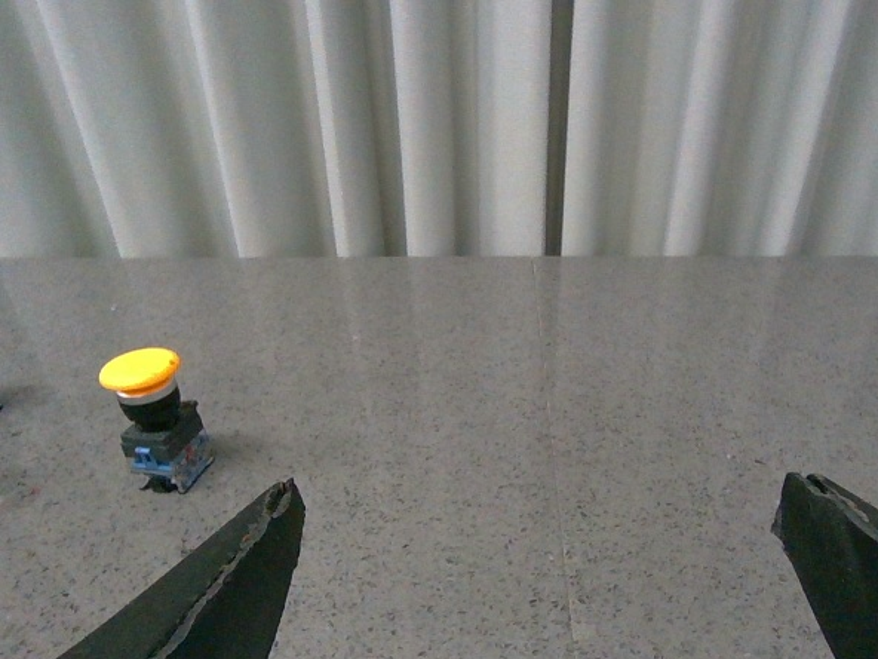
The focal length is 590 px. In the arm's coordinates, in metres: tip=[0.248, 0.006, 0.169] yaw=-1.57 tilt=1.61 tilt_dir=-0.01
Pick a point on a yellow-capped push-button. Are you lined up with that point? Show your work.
Yellow-capped push-button: at (140, 371)
Going straight down, the gripper lands: below the picture
Offset right in the picture: about -0.182 m
Offset up in the picture: about 0.186 m
Picture right, in the arm's axes = (cos(yaw), sin(yaw)) = (cos(-1.57), sin(-1.57)) = (0.001, -1.000)
Picture up, in the arm's axes = (-sin(yaw), cos(yaw)) = (1.000, 0.001)
Move = offset right * picture right + offset up * picture up = -0.182 * (0.001, -1.000) + 0.186 * (1.000, 0.001) = (0.186, 0.182) m
Goal = tip + move = (0.248, 0.006) + (0.186, 0.182) = (0.434, 0.188) m
Distance to move = sqrt(0.186^2 + 0.182^2) = 0.260 m
Lined up (within 0.02 m)? 0.260 >= 0.02, so no
